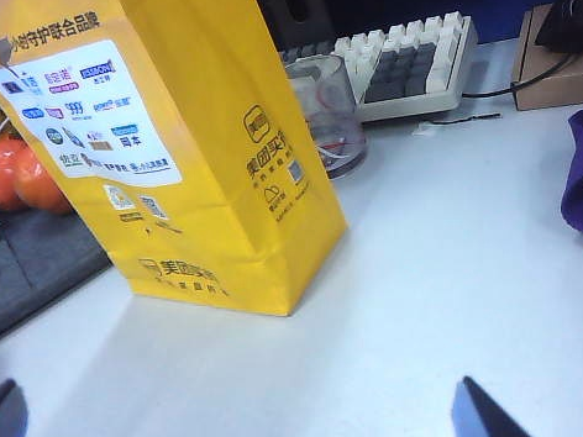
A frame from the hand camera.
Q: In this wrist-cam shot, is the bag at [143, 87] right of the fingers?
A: no
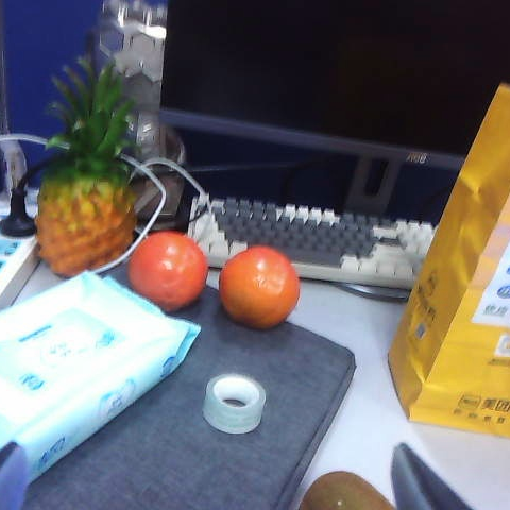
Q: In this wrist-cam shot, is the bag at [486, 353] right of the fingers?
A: yes
